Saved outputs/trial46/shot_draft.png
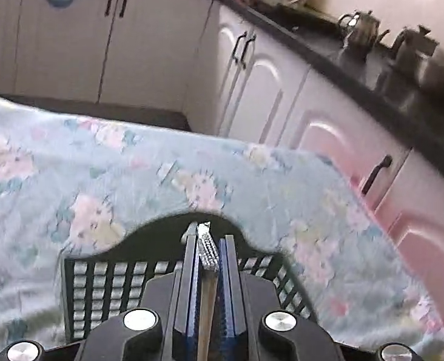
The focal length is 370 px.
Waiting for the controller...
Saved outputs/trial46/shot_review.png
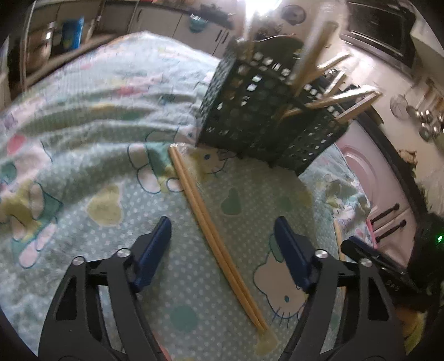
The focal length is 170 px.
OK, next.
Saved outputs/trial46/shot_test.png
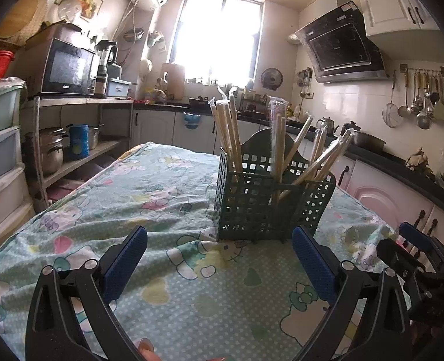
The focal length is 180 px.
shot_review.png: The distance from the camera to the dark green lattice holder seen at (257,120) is 0.17 m.
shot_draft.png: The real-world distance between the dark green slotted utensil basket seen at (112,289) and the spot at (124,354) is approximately 0.21 m.
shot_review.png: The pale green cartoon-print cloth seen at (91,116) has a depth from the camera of 0.14 m.
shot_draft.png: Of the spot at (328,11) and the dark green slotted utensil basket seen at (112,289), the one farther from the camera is the spot at (328,11).
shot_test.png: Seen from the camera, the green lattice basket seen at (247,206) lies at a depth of 0.23 m.
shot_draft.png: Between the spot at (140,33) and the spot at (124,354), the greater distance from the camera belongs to the spot at (140,33).
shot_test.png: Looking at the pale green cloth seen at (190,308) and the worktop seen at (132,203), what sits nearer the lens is the pale green cloth.
